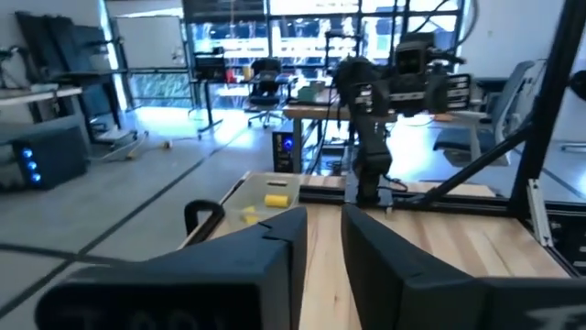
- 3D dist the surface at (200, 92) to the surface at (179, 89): 36 centimeters
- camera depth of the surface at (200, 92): 453 centimeters
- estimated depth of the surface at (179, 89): 457 centimeters
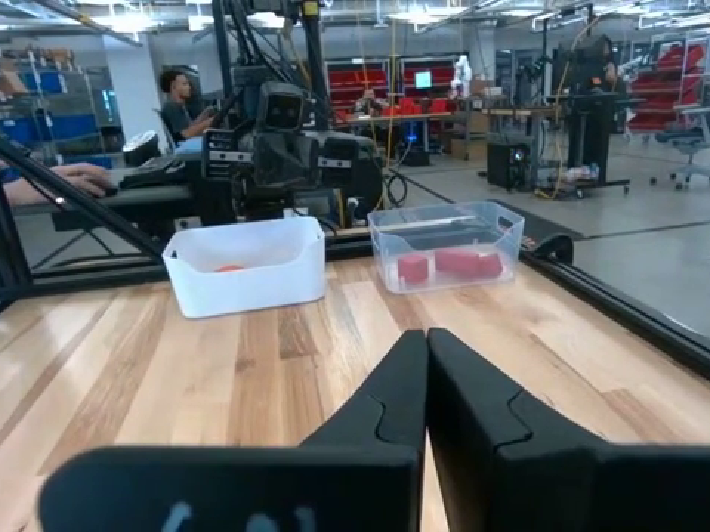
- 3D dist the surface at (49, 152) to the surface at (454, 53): 404 centimeters
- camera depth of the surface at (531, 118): 473 centimeters
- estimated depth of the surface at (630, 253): 310 centimeters
